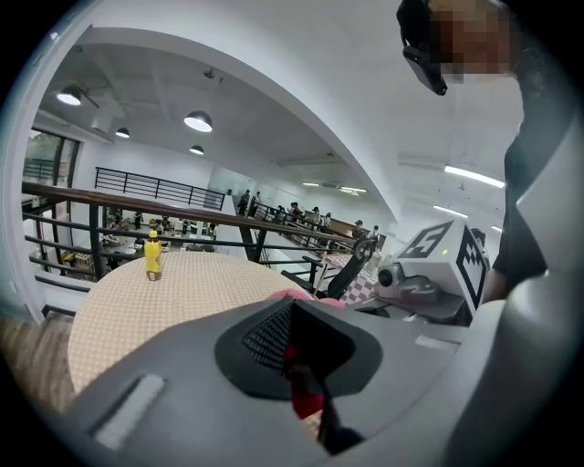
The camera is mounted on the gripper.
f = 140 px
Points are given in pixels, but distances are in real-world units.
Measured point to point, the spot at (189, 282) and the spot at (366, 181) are 3329 mm apart.
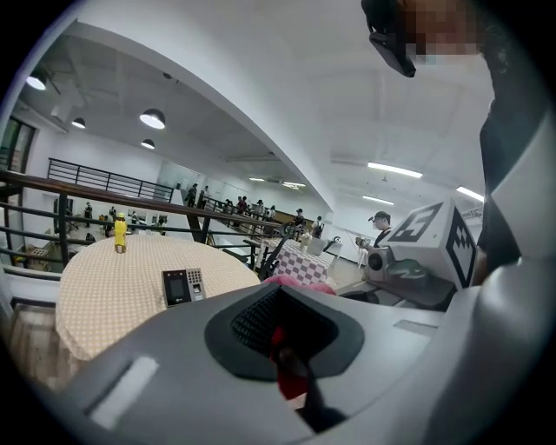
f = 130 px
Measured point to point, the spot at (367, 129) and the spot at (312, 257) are 3093 mm apart.
